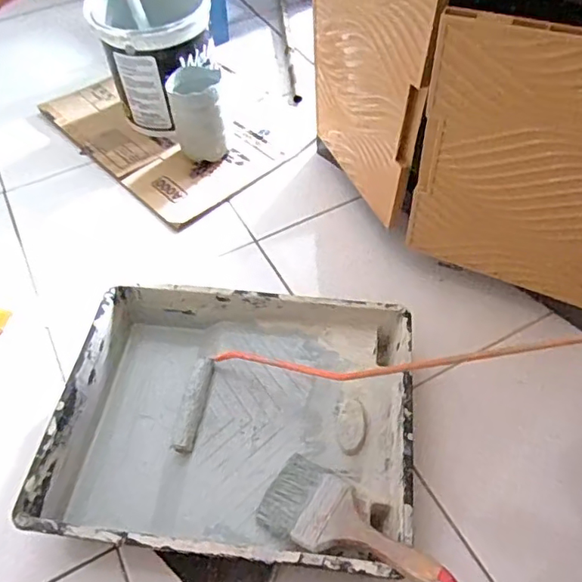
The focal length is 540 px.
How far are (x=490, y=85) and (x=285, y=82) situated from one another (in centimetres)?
56.7

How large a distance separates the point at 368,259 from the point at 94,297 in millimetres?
370

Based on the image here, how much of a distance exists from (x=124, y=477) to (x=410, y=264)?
0.438m

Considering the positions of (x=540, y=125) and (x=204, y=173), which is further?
(x=204, y=173)

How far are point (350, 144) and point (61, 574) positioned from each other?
592 mm

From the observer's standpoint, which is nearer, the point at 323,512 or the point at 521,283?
the point at 323,512

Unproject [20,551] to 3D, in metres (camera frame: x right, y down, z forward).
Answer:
(-0.268, 0.257, 0.535)

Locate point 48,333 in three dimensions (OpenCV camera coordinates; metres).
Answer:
(-0.307, 0.054, 0.687)

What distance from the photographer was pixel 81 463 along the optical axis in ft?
1.766

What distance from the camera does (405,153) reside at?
628mm

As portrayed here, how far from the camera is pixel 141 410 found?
0.596m

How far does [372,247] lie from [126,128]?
47.1cm

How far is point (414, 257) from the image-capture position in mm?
734

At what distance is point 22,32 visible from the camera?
3.847 ft

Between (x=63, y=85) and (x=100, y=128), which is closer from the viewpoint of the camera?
(x=100, y=128)

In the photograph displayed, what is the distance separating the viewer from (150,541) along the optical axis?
46.3cm

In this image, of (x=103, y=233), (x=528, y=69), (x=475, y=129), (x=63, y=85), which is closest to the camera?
(x=528, y=69)

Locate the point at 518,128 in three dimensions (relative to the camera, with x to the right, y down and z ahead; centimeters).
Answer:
(20.8, -14.9, 49.6)

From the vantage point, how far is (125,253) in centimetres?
76.7

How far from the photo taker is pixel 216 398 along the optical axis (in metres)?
0.592

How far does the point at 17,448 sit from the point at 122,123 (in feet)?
1.824

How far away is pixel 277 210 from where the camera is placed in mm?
799

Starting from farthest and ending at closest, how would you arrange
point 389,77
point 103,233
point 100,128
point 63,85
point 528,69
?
point 63,85
point 100,128
point 103,233
point 389,77
point 528,69
